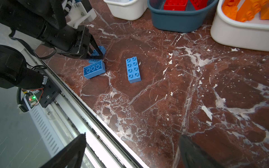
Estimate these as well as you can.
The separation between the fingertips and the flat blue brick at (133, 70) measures 18 cm.
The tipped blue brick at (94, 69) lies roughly 24 cm from the fingertips.
